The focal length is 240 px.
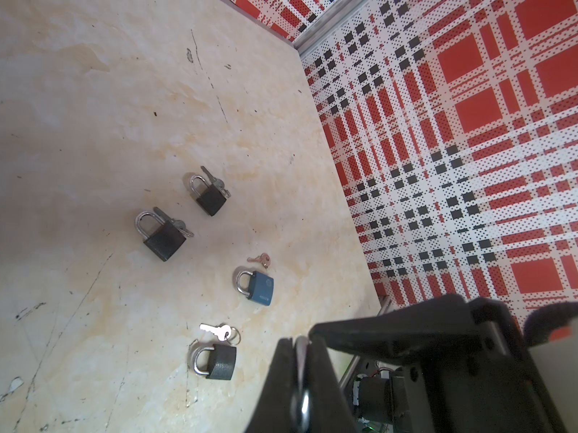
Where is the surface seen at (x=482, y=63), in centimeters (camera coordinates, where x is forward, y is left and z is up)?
(49.8, -41.3, 30.6)

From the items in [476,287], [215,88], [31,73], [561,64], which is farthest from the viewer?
[476,287]

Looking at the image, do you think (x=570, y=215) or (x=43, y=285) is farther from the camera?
(x=570, y=215)

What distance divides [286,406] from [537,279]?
27.84 inches

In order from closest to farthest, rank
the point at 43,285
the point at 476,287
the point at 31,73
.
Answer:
the point at 43,285 → the point at 31,73 → the point at 476,287

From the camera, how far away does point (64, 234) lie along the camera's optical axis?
0.22 meters

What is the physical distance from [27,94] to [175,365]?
0.27m

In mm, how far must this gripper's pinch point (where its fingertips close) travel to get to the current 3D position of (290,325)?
310

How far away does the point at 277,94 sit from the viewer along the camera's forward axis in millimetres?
528

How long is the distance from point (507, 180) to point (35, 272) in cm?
74.6

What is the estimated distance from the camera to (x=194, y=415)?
0.25m

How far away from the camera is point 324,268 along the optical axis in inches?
19.45

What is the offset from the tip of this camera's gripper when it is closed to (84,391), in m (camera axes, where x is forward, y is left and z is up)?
(0.106, 0.164, -0.078)

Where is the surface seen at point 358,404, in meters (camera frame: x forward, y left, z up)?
(0.411, -0.118, -0.298)

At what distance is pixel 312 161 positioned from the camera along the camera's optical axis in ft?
1.87

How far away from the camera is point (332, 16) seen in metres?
0.64

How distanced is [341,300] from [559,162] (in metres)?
0.50

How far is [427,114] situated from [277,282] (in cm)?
51.5

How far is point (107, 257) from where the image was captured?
0.769 feet

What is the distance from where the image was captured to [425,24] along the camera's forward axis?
54.4cm

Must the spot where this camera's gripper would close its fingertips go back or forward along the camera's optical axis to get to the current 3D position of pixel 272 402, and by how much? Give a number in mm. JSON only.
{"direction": "back", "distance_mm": 30}

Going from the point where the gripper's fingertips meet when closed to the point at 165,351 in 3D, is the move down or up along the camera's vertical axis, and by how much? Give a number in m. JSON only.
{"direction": "down", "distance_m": 0.075}

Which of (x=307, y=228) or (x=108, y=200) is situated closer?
(x=108, y=200)

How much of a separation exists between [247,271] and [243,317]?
0.06 metres

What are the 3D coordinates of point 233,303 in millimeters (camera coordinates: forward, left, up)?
(319, 71, -104)

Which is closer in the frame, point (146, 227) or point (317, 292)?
point (146, 227)

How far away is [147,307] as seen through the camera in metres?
0.25
